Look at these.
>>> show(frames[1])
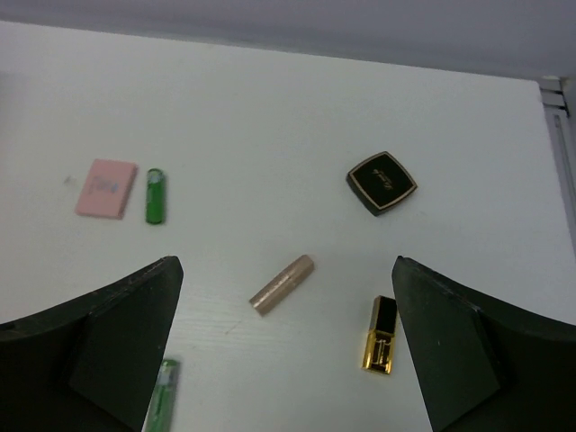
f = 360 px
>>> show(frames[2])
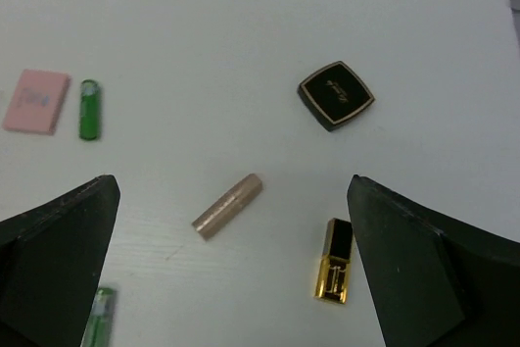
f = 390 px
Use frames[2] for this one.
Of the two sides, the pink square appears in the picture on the left.
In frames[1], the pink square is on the left.
